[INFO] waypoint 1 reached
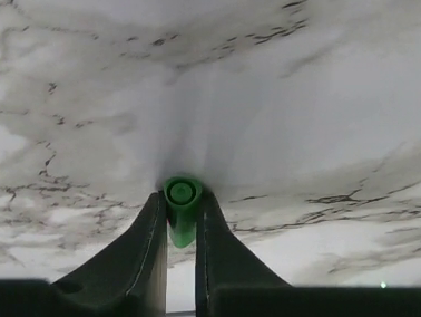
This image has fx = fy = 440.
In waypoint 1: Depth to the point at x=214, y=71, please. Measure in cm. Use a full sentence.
The camera sees the point at x=214, y=71 at a depth of 9.6 centimetres.
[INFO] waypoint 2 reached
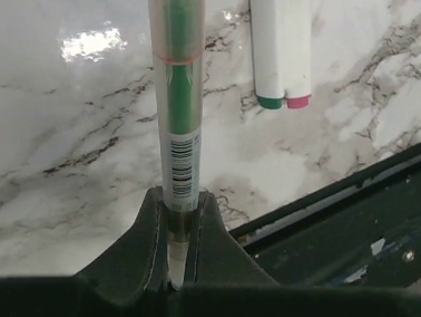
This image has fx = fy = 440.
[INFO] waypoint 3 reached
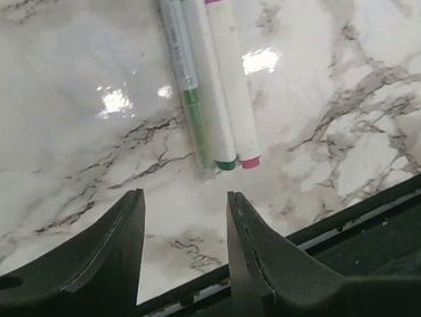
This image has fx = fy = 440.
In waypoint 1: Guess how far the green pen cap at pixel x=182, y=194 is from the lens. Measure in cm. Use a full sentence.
The camera is separated from the green pen cap at pixel x=182, y=194 by 13.7 centimetres.
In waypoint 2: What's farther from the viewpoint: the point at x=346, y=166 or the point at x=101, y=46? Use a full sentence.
Out of the point at x=346, y=166 and the point at x=101, y=46, the one further from the camera is the point at x=346, y=166.
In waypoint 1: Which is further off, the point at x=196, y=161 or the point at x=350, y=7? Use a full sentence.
Comparing the point at x=196, y=161 with the point at x=350, y=7, the object at greater depth is the point at x=196, y=161.
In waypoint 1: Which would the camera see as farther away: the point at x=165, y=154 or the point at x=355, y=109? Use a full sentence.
Depth comparison of the point at x=165, y=154 and the point at x=355, y=109: the farther is the point at x=165, y=154.
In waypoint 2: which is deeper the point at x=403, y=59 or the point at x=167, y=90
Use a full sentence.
From the camera's viewpoint, the farther of the point at x=403, y=59 and the point at x=167, y=90 is the point at x=403, y=59.
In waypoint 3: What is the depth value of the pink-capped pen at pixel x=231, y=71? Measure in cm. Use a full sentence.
The range from the camera to the pink-capped pen at pixel x=231, y=71 is 21.9 centimetres.
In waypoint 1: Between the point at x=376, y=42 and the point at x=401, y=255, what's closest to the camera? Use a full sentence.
Out of the point at x=376, y=42 and the point at x=401, y=255, closest to the camera is the point at x=376, y=42.
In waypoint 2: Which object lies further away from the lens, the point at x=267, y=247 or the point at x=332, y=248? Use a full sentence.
Checking the point at x=267, y=247 against the point at x=332, y=248, the farther from the camera turns out to be the point at x=332, y=248.
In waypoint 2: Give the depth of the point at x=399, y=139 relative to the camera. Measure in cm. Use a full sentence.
From the look of it, the point at x=399, y=139 is 28.5 centimetres from the camera.
